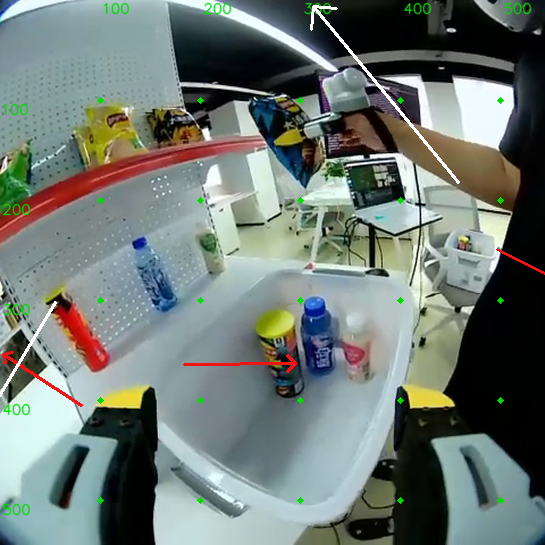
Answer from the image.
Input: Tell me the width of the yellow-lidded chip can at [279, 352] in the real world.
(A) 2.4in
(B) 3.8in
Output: A
